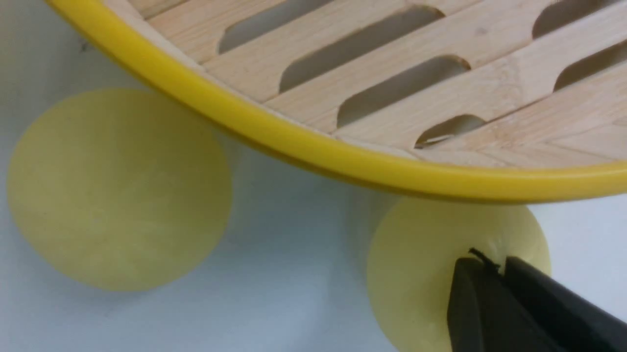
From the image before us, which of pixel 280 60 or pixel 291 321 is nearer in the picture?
pixel 280 60

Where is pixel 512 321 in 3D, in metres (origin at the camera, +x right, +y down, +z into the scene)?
(0.039, 0.028, 0.088)

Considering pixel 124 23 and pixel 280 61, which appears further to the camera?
pixel 280 61

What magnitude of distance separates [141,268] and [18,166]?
0.125 ft

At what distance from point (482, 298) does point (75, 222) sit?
0.10 meters

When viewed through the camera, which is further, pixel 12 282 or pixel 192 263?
pixel 12 282

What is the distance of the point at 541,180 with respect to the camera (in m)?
0.07

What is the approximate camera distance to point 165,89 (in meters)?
0.07

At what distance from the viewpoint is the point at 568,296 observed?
0.306 feet

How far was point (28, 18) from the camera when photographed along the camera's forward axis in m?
0.13

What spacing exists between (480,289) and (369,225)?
0.05m

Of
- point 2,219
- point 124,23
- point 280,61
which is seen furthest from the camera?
point 2,219

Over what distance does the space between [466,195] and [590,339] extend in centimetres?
3.9

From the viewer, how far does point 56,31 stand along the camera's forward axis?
0.423ft

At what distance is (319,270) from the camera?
145 millimetres

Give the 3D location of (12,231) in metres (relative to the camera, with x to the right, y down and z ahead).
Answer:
(-0.096, 0.016, 0.139)

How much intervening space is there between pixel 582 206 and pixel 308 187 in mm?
89

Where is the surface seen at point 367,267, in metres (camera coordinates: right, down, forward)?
(0.016, 0.027, 0.137)

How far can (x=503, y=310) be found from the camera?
92 mm

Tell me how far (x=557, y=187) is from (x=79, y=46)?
0.13 m

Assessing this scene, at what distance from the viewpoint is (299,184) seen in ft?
0.46

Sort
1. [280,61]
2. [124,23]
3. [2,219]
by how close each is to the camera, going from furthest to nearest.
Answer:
[2,219]
[280,61]
[124,23]

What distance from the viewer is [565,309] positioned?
0.299 feet
